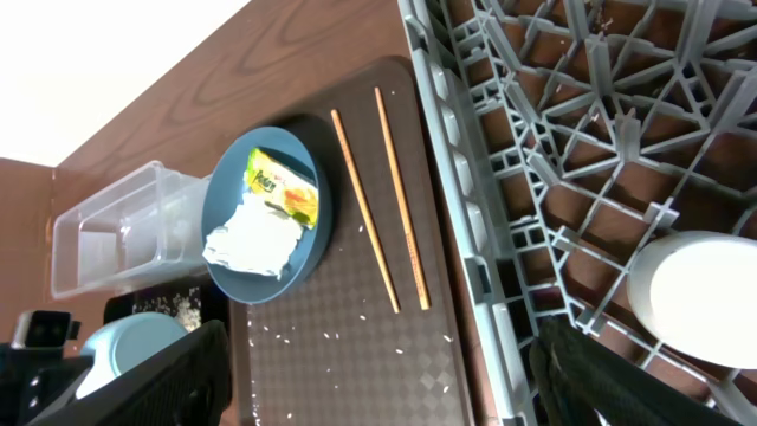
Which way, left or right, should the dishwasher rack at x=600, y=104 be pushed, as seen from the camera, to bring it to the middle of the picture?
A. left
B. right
A
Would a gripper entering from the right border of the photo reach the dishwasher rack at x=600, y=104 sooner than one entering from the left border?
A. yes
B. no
A
